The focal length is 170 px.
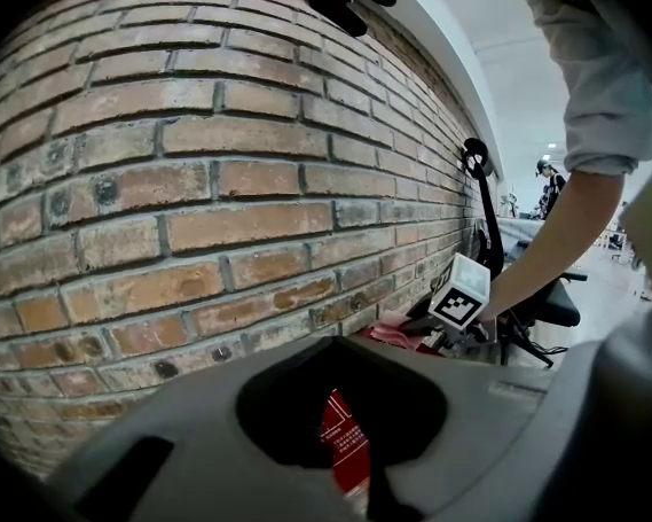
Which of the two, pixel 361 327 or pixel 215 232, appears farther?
pixel 361 327

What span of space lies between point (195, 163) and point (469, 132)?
4.639 ft

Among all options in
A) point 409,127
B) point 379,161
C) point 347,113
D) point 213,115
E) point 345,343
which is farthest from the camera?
point 409,127

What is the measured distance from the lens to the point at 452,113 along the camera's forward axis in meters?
0.554

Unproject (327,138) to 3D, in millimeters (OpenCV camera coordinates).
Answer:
(2, -202, 247)

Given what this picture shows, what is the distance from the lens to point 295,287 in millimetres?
268

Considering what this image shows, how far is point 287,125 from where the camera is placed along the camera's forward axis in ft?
0.678

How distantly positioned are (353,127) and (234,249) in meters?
0.296

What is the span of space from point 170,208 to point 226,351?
0.208 metres

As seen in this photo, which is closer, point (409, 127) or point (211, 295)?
point (211, 295)

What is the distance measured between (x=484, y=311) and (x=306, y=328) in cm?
30.0

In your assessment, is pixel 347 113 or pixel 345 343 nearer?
pixel 345 343

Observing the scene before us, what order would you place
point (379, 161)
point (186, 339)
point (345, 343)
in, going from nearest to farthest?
point (345, 343)
point (186, 339)
point (379, 161)

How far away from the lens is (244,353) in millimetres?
237

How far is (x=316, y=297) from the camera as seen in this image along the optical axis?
29.7 centimetres

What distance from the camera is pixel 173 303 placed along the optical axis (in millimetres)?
171

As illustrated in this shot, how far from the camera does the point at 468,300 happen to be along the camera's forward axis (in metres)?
0.195

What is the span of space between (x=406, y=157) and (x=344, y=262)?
321 mm

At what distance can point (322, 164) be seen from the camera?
0.253 metres

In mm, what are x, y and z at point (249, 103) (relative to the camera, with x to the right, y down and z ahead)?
(-103, -210, 170)

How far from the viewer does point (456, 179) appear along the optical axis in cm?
62.0

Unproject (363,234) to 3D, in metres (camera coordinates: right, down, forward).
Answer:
(0.075, -0.052, 0.334)

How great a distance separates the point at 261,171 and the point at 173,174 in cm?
10.9
